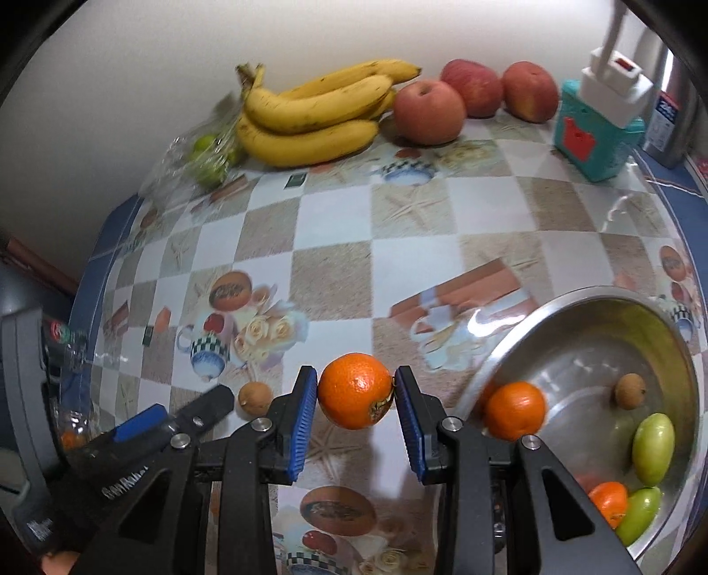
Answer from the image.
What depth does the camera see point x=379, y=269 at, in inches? Roughly 7.7 inches.
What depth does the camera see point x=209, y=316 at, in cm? Roughly 22.7 centimetres.
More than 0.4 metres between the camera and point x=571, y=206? No.
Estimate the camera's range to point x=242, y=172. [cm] Roughly 30.2 centimetres.
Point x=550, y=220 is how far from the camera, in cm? Roughly 17.0 centimetres.
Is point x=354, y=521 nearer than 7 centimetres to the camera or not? No.
